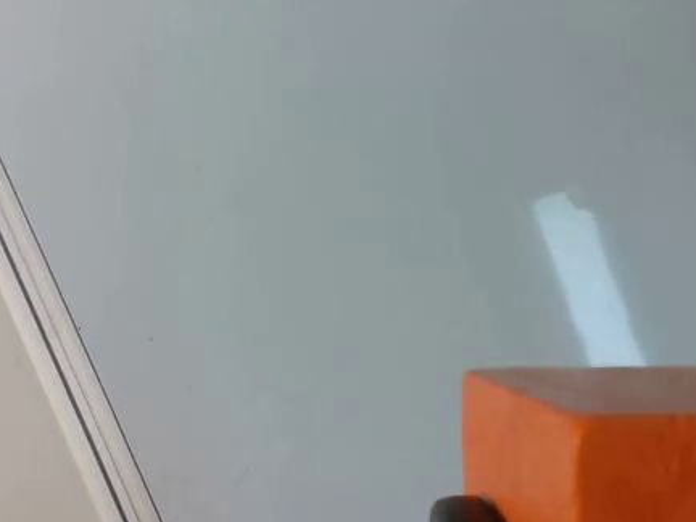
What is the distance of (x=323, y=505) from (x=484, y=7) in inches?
7.41

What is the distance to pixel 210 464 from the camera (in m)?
0.329

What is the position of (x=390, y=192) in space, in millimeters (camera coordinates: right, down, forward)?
(15, -24, 352)

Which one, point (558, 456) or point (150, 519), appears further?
point (150, 519)

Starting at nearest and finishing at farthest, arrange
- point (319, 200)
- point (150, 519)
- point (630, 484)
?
point (630, 484) < point (150, 519) < point (319, 200)

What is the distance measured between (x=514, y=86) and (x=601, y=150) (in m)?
0.039

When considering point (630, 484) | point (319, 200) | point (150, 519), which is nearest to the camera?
point (630, 484)

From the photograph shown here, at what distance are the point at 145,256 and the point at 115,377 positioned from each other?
0.043 meters

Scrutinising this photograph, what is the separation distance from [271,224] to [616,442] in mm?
261

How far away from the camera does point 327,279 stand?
0.344 m

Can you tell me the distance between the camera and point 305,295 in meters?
0.342

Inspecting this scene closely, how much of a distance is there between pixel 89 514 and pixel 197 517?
0.035 meters

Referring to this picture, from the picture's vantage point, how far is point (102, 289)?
338 millimetres

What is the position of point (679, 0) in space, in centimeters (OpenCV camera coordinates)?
(12.3, -9.6, 37.3)

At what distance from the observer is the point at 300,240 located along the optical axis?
0.346 metres

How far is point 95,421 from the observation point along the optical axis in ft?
1.081

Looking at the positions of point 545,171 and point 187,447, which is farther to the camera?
point 545,171

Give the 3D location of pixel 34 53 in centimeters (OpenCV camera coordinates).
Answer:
(-11.0, -7.3, 35.1)

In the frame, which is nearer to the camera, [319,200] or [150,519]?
[150,519]

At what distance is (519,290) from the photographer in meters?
0.349

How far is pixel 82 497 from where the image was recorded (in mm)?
325

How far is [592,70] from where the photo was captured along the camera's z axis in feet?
1.200

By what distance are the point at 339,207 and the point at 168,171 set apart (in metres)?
0.061
